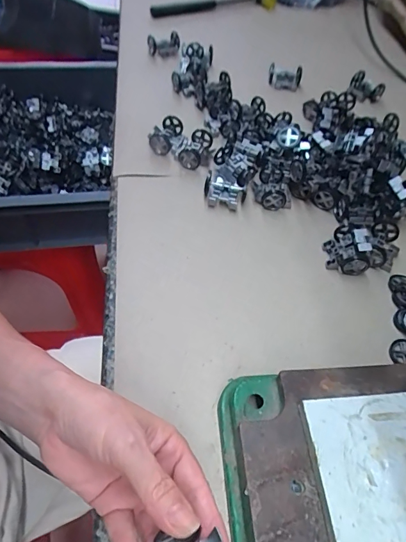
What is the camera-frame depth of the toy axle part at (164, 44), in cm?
63.2
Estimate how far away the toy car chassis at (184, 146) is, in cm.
48.9
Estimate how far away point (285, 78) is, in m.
0.590
